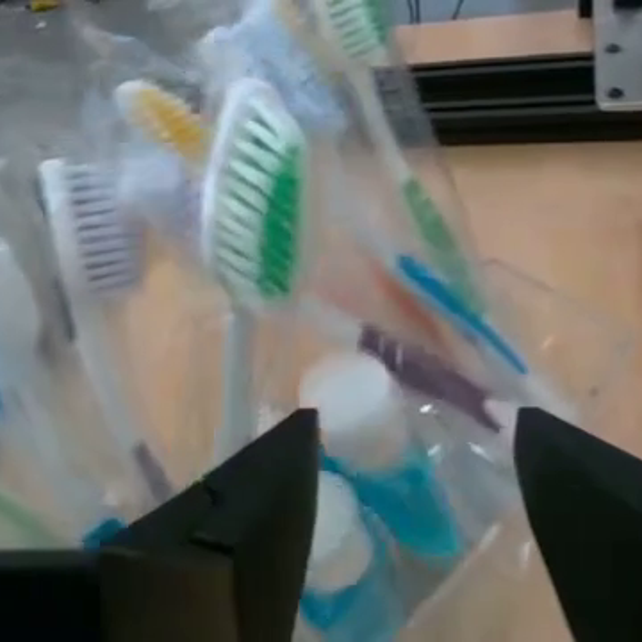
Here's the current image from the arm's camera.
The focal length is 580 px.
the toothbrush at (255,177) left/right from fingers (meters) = left 0.03
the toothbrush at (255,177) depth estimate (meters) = 0.11
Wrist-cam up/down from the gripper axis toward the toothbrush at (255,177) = up
